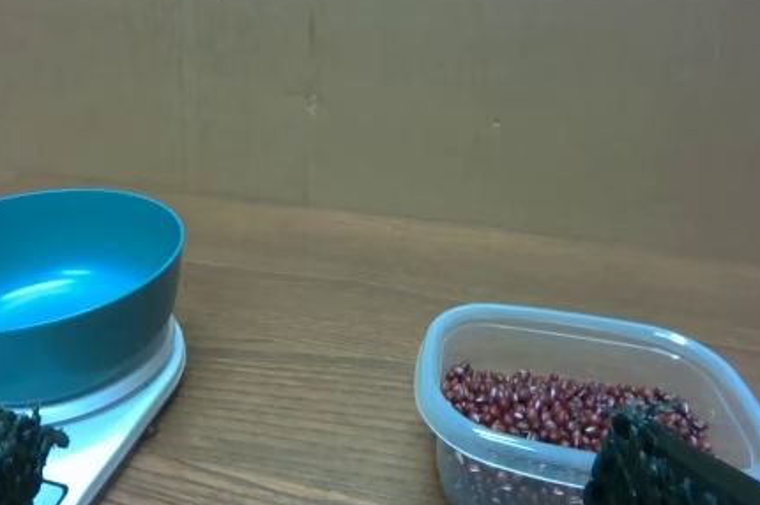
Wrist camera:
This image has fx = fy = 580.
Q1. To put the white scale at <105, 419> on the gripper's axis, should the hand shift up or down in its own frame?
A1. Down

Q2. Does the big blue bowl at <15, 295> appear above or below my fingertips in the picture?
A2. Above

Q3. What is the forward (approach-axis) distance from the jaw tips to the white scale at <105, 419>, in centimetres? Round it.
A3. 17 cm

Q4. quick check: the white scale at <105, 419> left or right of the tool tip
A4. Left

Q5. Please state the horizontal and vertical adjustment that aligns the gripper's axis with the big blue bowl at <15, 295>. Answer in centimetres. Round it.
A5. 21 cm left / 13 cm down

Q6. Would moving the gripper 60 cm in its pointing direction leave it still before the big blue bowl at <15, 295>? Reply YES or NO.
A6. NO

